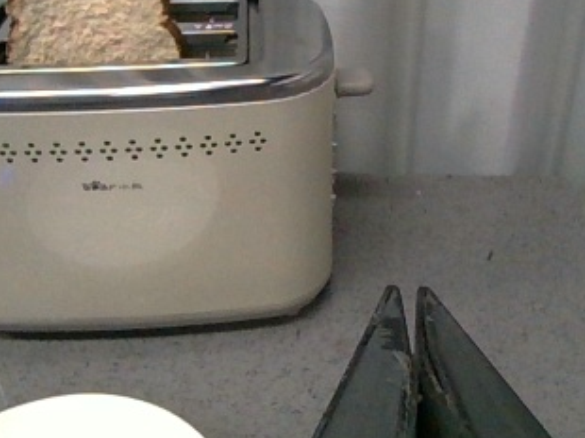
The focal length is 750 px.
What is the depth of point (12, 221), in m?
0.429
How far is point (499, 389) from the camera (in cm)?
7.9
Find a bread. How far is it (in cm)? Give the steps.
Position in the image: (87, 14)
Edges: (10, 16), (169, 11)
Apparent size = √((169 - 10)² + (16 - 11)²) = 159 px
Real size ≈ 8.8 cm
Depth = focal length · real size / apparent size = 750 · 8.8 / 159 = 41.5 cm
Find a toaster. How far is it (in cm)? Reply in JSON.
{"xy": [104, 195], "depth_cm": 42.3}
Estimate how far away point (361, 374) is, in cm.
8.0
